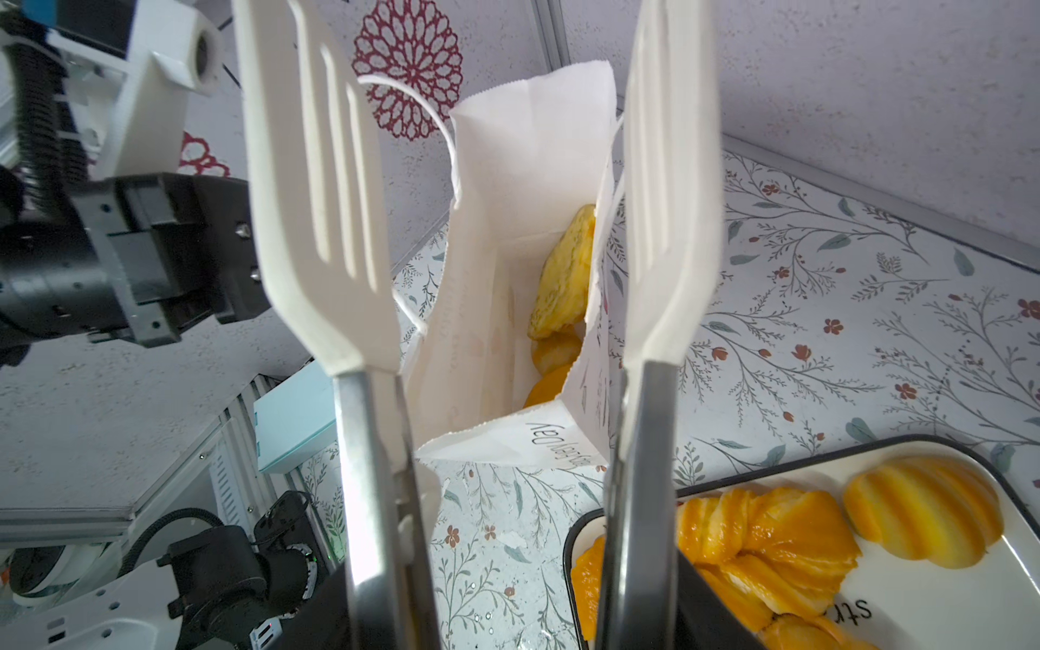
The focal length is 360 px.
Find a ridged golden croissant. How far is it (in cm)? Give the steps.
Location: (922, 504)
Opposite edges: (913, 559), (935, 457)
Apparent size = √((935 - 913)² + (559 - 457)²) = 104 px
True size ≈ 7.5 cm
Depth = focal length × true size / apparent size = 360 × 7.5 / 104 = 26.0 cm
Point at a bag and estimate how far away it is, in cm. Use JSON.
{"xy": [536, 129], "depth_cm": 26.1}
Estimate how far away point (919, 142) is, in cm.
37.1
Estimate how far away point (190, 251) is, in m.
0.166
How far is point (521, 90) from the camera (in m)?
0.244
